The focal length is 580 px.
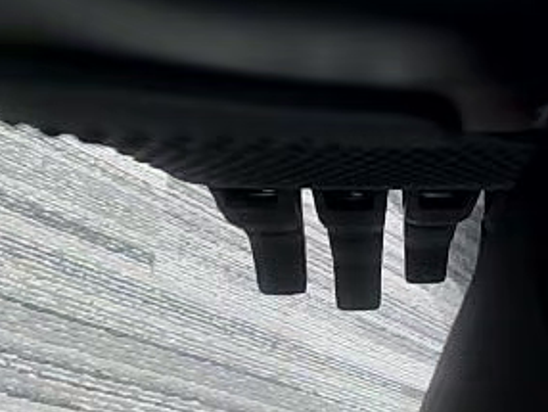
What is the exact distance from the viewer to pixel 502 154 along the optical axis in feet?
0.241

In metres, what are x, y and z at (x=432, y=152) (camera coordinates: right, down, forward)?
(0.021, -0.008, 0.078)

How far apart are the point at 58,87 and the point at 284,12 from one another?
0.082 ft

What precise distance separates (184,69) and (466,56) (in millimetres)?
27

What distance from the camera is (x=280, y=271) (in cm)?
15.8

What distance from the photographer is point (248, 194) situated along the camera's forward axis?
0.392 ft

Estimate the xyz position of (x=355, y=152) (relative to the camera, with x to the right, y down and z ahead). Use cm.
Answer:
(1.1, -0.8, 8.2)

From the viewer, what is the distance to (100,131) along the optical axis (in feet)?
0.247

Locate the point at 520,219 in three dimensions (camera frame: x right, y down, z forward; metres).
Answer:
(0.027, 0.001, 0.060)

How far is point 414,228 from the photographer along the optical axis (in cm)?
15.0

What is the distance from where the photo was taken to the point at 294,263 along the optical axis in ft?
0.509

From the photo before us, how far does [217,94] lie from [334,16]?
0.050 ft

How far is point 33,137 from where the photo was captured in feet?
1.232

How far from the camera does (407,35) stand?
0.053 m

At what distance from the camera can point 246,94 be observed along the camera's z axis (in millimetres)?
62
